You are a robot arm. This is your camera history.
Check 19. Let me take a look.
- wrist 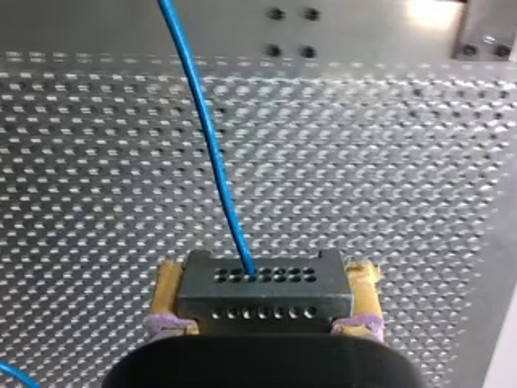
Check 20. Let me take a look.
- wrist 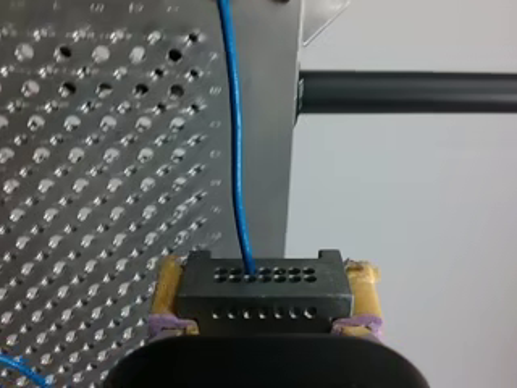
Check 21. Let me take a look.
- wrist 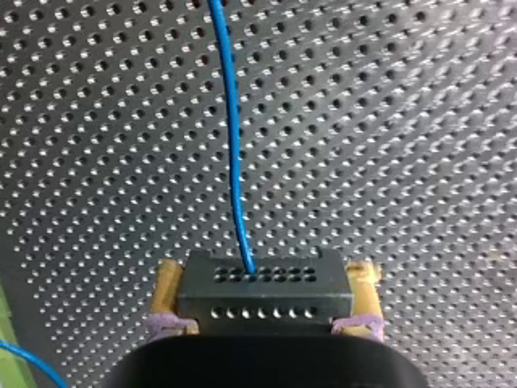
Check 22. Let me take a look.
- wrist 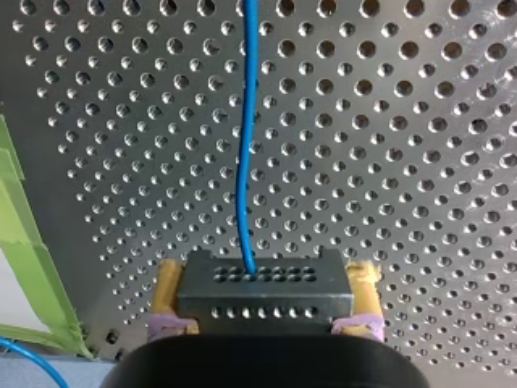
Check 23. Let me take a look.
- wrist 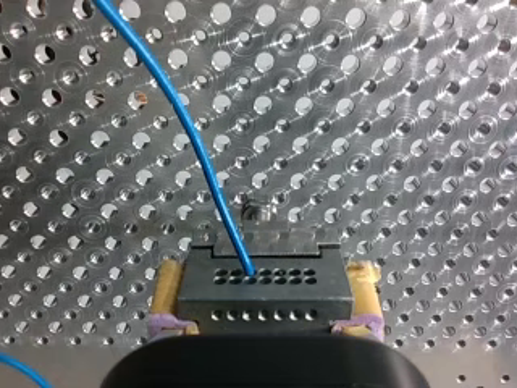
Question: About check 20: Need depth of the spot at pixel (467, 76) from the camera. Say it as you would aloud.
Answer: Thirty-five centimetres

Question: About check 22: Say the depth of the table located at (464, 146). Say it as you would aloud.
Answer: Twenty-seven centimetres

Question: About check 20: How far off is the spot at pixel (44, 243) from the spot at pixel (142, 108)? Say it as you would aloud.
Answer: Eleven centimetres

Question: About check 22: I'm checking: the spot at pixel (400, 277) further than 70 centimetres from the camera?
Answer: No

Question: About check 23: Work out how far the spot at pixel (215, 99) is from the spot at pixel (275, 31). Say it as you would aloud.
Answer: Four centimetres

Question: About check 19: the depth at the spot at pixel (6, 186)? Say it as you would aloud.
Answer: Forty-eight centimetres

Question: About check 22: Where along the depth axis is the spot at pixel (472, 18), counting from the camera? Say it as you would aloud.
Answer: Twenty-three centimetres

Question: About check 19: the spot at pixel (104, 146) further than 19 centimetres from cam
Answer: Yes

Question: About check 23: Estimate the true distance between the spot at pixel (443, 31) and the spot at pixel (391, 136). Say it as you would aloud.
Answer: Five centimetres

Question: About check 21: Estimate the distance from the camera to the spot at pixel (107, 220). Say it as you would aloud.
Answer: Forty-five centimetres

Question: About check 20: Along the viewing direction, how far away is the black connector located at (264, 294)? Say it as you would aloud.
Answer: Eleven centimetres

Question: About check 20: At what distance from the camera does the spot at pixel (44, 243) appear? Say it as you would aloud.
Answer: Thirty-two centimetres

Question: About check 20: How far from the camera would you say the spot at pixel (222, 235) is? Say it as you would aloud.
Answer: Thirty-three centimetres

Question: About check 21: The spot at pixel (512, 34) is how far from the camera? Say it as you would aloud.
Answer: Thirty-five centimetres

